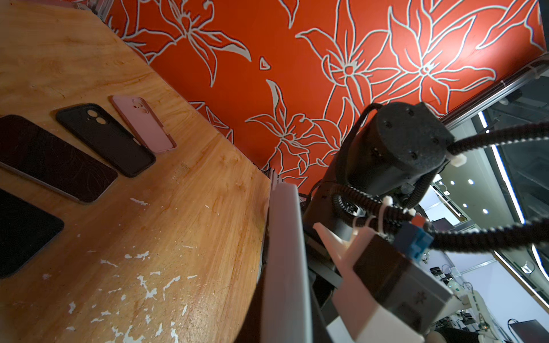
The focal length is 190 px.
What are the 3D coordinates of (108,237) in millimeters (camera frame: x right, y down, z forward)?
(-253, 102, 286)

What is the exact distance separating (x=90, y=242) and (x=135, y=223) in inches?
2.40

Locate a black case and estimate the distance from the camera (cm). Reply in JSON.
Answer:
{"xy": [103, 136], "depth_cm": 35.8}

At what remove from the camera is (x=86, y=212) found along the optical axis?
283mm

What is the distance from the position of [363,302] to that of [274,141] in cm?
71.0

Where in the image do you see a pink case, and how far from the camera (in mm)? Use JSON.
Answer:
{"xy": [145, 127], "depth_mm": 444}

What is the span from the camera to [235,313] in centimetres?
36.9

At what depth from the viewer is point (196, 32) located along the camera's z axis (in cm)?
60.8

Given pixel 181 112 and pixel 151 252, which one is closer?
pixel 151 252

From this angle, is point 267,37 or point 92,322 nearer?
point 92,322

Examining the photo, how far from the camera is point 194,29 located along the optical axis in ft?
1.984

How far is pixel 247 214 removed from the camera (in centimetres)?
55.3

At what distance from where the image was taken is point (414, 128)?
0.150m

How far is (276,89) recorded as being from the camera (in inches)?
26.93

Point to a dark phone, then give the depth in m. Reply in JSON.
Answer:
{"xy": [53, 160], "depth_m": 0.280}

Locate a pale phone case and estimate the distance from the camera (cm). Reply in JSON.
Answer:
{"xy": [285, 261], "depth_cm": 6.3}

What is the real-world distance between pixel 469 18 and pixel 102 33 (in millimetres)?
1031

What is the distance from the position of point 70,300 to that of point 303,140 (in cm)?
69.1

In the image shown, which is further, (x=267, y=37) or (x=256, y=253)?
(x=267, y=37)

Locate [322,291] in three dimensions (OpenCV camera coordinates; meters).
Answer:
(0.037, 0.100, 0.164)

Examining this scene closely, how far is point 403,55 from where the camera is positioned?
614 millimetres
